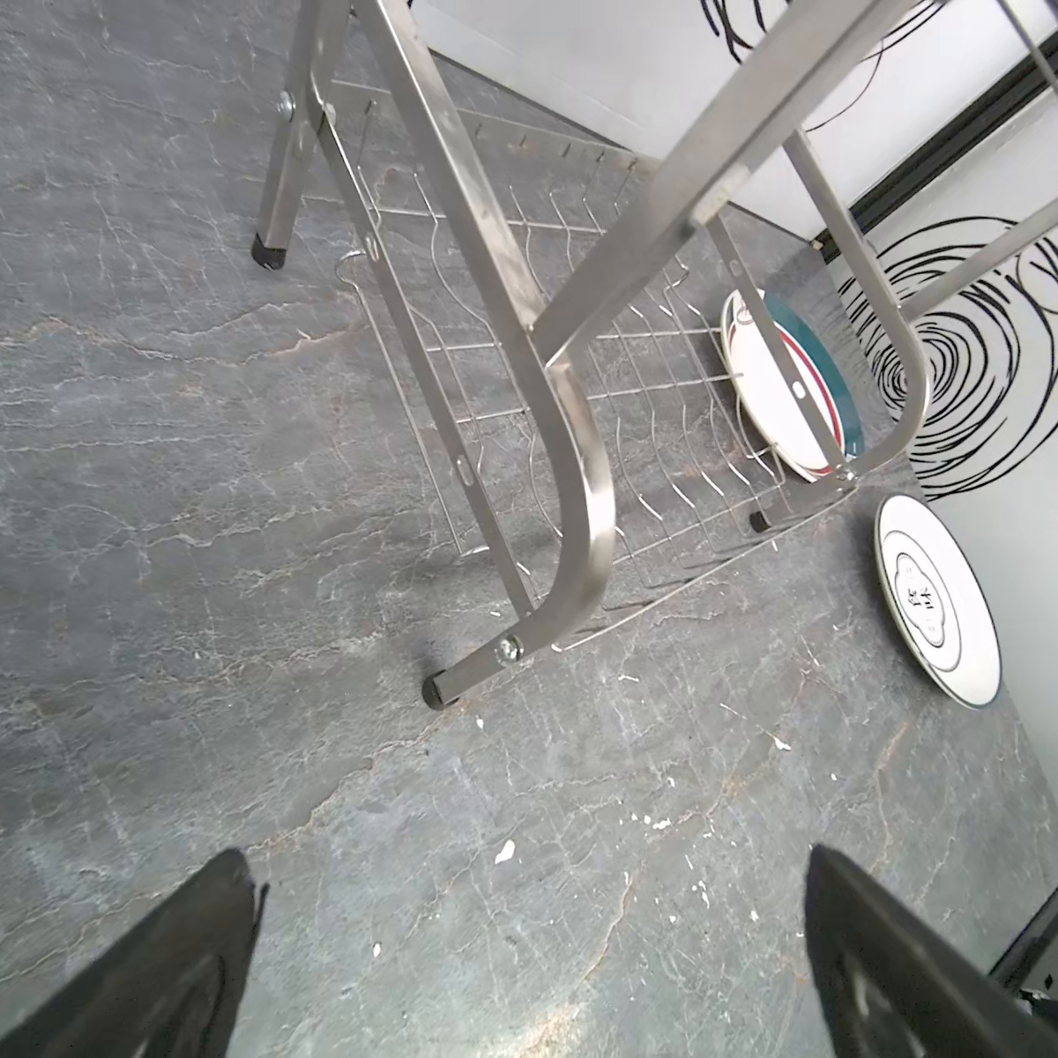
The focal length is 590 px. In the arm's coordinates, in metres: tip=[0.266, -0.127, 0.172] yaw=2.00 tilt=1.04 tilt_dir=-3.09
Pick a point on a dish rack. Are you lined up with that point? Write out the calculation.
Dish rack: at (524, 380)
Spot straight below the gripper: (285, 870)
Offset right in the image ≈ 0.016 m
Offset up in the image ≈ 0.120 m
Image right, in the arm's axes = (cos(yaw), sin(yaw)) = (cos(2.00), sin(2.00)) = (-0.416, 0.909)
Image up, in the arm's axes = (-sin(yaw), cos(yaw)) = (-0.909, -0.416)
Move = offset right * image right + offset up * image up = 0.016 * (-0.416, 0.909) + 0.120 * (-0.909, -0.416) = (-0.116, -0.035) m
Target = tip + move = (0.266, -0.127) + (-0.116, -0.035) = (0.150, -0.162) m
Length of the move = sqrt((-0.116)^2 + (-0.035)^2) = 0.121 m
Lined up (within 0.02 m)? 0.121 >= 0.02, so no
